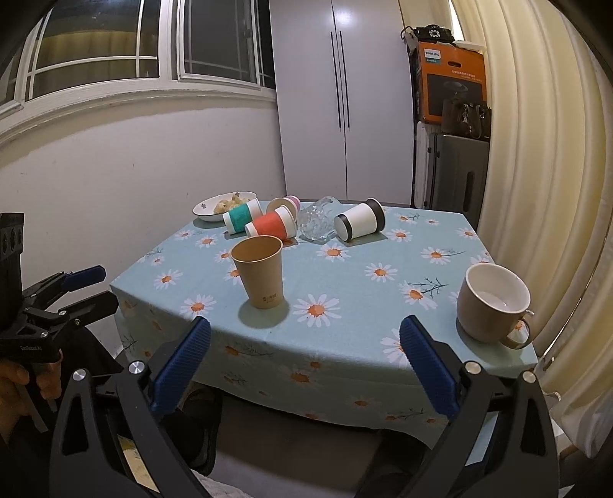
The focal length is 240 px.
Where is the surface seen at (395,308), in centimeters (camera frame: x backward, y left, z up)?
(-30.3, -12.8, -7.4)

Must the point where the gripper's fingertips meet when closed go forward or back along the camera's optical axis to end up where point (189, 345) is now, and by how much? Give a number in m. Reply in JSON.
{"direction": "back", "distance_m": 0.042}

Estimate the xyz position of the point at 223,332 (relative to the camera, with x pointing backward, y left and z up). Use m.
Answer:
(-0.296, 0.108, -0.105)

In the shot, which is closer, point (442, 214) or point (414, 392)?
point (414, 392)

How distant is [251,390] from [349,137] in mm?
1649

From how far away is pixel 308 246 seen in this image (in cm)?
47.4

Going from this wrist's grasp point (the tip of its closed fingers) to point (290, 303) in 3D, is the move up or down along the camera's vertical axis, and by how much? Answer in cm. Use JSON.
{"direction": "down", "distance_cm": 3.3}

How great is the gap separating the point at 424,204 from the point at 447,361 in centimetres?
151.8

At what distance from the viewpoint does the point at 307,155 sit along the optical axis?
1690mm

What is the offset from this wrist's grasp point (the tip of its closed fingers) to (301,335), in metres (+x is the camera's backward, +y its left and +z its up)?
(-0.152, 0.003, -0.064)

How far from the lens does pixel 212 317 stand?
31.7 cm

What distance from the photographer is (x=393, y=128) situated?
1.388 m

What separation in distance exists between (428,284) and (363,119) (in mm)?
1495

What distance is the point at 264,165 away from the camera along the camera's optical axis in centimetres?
157.0

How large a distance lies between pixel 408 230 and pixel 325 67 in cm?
150.4

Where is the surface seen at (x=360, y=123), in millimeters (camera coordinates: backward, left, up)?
(-1446, -403, 932)

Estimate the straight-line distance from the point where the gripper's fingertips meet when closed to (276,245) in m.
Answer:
0.204

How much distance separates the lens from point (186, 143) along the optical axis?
34.27 inches

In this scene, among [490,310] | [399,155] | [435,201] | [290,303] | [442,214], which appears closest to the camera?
[490,310]

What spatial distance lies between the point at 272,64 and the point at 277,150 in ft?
2.495

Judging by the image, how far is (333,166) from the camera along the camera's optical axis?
1.676 m

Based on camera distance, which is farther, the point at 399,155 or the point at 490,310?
the point at 399,155

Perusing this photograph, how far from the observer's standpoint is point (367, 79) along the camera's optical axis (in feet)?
4.094

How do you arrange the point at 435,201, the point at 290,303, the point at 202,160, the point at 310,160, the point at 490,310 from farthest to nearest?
the point at 310,160 > the point at 435,201 > the point at 202,160 > the point at 290,303 > the point at 490,310

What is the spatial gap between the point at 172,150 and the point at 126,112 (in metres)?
0.290

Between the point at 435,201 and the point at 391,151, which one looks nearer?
the point at 435,201

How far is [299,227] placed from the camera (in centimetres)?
50.3
